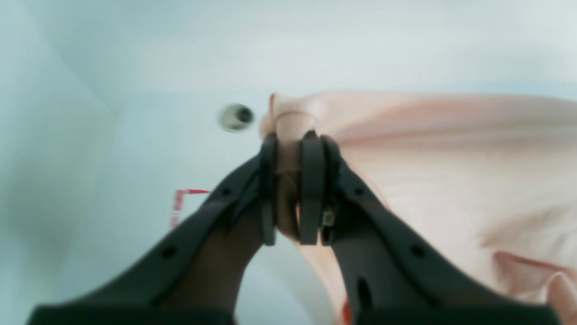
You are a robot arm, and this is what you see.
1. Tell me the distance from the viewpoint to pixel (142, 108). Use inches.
Roughly 22.0 inches.
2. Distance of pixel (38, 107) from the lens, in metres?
Roughly 0.543 metres.
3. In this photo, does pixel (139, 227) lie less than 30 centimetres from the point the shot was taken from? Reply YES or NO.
NO
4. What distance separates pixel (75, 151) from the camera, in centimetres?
I'd say 58.5 centimetres.
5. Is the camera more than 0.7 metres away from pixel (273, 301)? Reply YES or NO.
NO
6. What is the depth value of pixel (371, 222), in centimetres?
The camera is 7.1 centimetres from pixel (371, 222).
